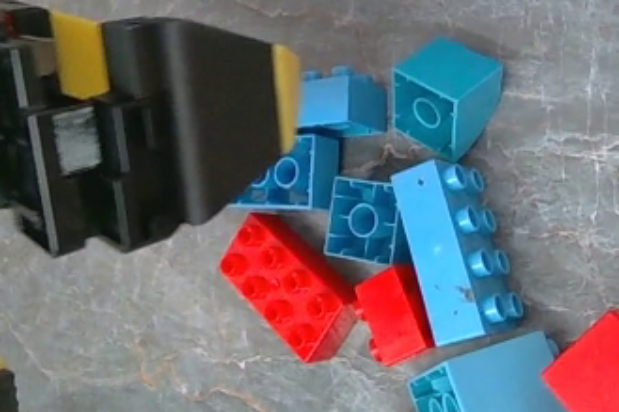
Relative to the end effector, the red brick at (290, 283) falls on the left.
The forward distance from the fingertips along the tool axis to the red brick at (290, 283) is 18 centimeters.
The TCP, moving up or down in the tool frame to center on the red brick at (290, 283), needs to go 13 centimeters down.
